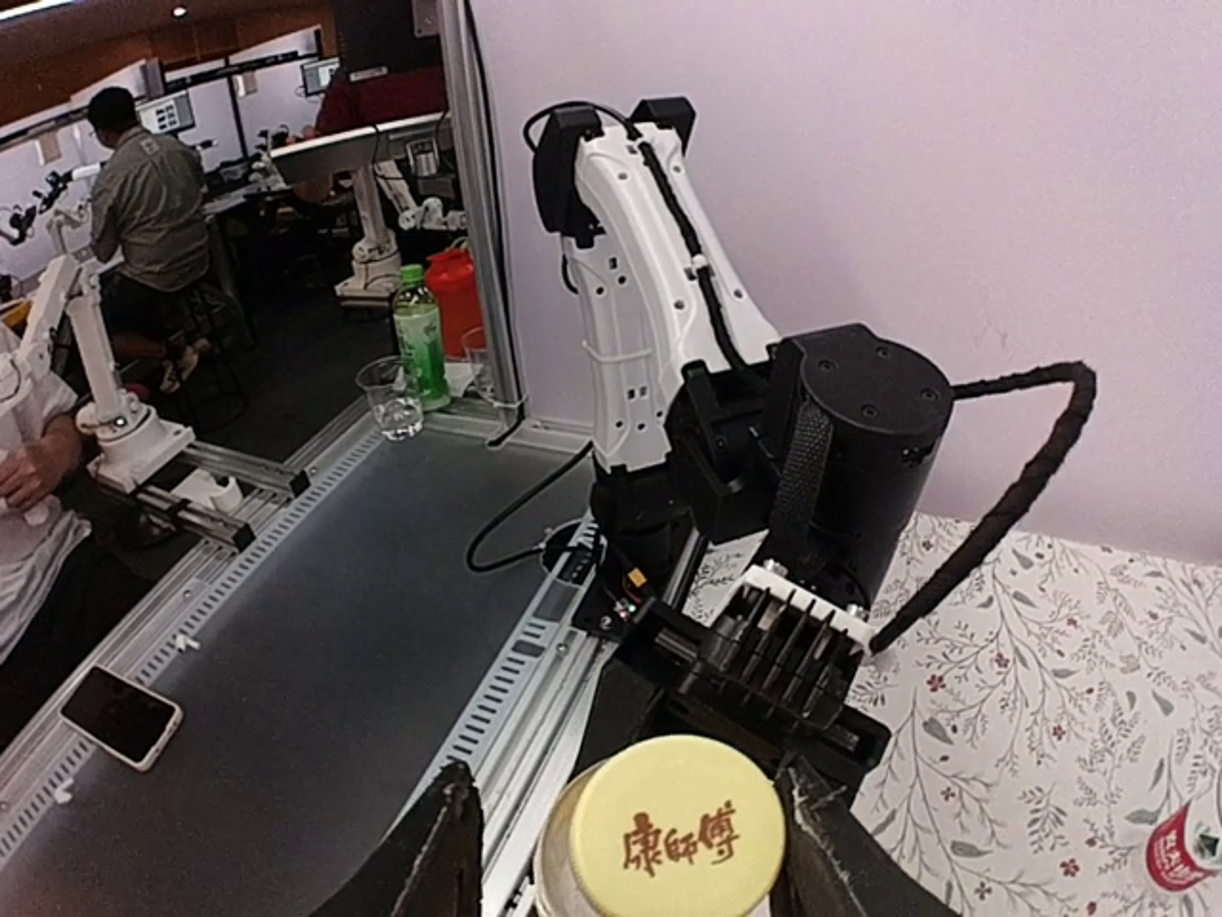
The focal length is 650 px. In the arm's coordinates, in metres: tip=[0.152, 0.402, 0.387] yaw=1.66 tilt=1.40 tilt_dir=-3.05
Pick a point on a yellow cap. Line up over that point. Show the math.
Yellow cap: at (676, 831)
Spot straight below the gripper: (622, 788)
Offset right in the picture ≈ 0.007 m
Offset up in the picture ≈ -0.011 m
Picture right, in the arm's axes = (cos(yaw), sin(yaw)) = (cos(1.66), sin(1.66)) = (-0.089, 0.996)
Picture up, in the arm's axes = (-sin(yaw), cos(yaw)) = (-0.996, -0.089)
Move = offset right · picture right + offset up · picture up = 0.007 · (-0.089, 0.996) + (-0.011) · (-0.996, -0.089) = (0.010, 0.008) m
Goal = tip + move = (0.152, 0.402) + (0.010, 0.008) = (0.162, 0.410) m
Distance to move = √(0.010² + 0.008²) = 0.013 m
Lined up already (within 0.02 m)? 0.013 < 0.02, so yes
